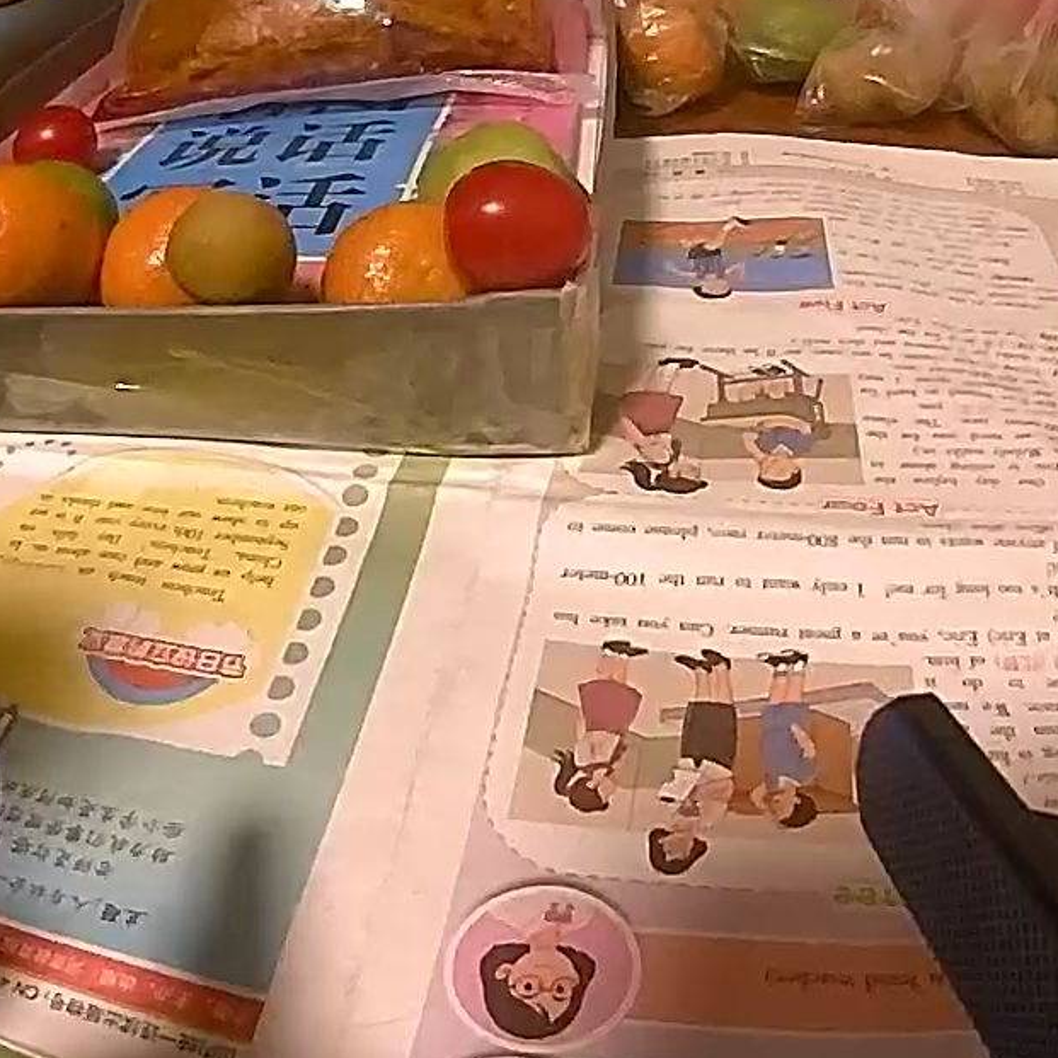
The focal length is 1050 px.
the small red tomato at <515, 224> depth (cm): 19.6
the small red tomato at <515, 224> grip opening (cm): 2.8
line length the newspaper at <496, 1024> to the orange at <14, 232> (cm): 18.6
more remote of the newspaper at <496, 1024> and the orange at <14, 232>: orange
